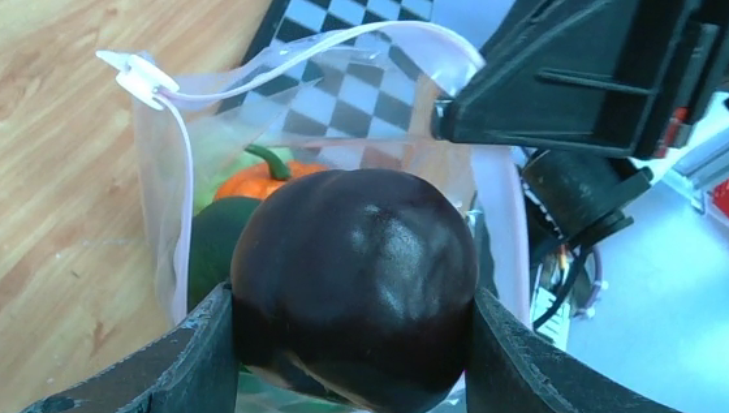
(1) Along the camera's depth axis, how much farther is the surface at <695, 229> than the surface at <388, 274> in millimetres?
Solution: 593 mm
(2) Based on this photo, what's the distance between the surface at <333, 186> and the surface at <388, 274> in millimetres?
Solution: 25 mm
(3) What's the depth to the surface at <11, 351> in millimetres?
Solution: 327 mm
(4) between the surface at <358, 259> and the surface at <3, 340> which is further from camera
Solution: The surface at <3, 340>
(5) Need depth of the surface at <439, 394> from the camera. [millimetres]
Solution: 127 mm
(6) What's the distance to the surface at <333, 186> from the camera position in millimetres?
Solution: 129 mm
